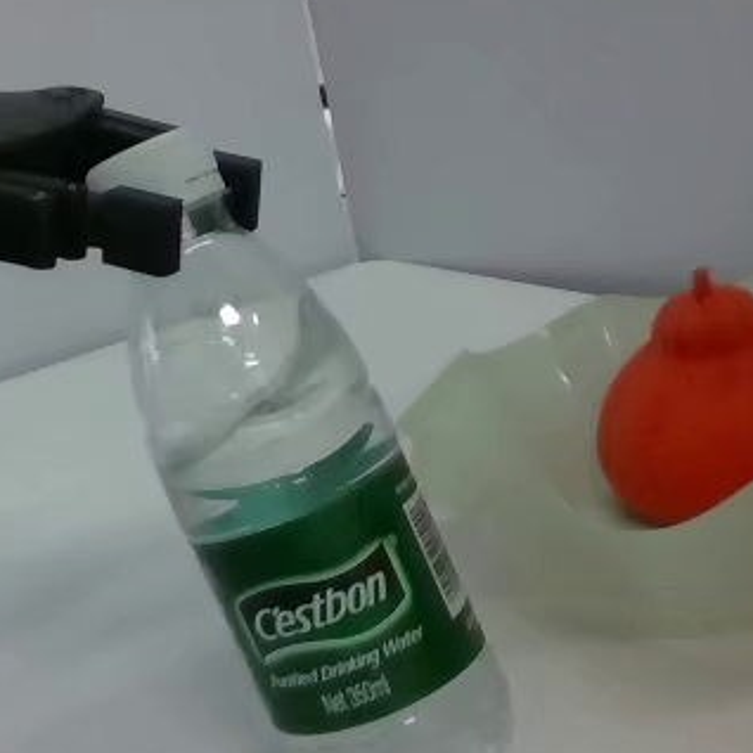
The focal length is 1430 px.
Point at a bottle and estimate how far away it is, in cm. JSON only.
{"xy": [294, 496], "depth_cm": 35.4}
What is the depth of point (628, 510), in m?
0.507
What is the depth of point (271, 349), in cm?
35.7
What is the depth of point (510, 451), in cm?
51.6
